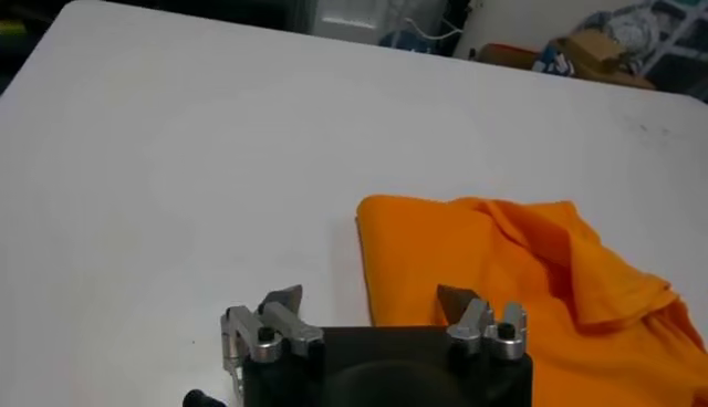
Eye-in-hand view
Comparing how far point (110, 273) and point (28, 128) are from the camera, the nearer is point (110, 273).
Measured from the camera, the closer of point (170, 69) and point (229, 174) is point (229, 174).
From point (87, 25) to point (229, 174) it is 10.8 inches.
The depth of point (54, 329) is 7.8 inches.
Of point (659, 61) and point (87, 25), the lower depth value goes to point (87, 25).
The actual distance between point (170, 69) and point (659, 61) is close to 110.6 inches.
